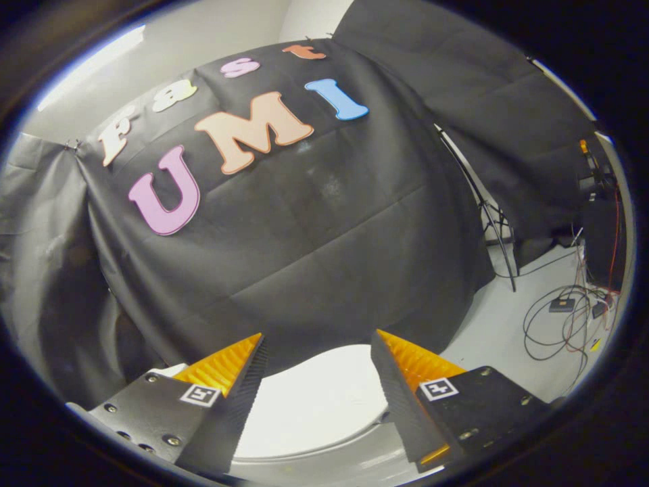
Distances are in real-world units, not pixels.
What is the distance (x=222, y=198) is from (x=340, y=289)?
530mm

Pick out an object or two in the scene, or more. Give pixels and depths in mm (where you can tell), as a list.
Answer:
- thin stand leg (490, 220): 807 mm
- light floor (502, 331)
- white toilet lid (317, 402)
- black cloth wall (300, 236): 708 mm

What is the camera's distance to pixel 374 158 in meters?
0.730

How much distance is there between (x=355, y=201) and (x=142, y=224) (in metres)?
0.824

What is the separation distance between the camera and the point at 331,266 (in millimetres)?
710

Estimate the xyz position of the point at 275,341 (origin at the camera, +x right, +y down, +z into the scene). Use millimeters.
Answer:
(-172, 396, 696)

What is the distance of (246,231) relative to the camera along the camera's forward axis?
0.696m

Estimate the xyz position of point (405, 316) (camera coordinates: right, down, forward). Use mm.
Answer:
(293, 297, 723)

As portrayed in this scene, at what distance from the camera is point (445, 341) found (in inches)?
29.35

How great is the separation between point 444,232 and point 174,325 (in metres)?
1.099

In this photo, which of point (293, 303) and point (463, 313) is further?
point (463, 313)

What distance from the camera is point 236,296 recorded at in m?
0.687

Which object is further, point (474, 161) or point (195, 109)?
point (474, 161)

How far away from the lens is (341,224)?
71.6 cm

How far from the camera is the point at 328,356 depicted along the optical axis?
0.490m

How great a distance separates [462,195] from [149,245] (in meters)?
1.300

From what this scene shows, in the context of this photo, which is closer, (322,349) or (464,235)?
(322,349)

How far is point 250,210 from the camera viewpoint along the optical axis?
2.278ft
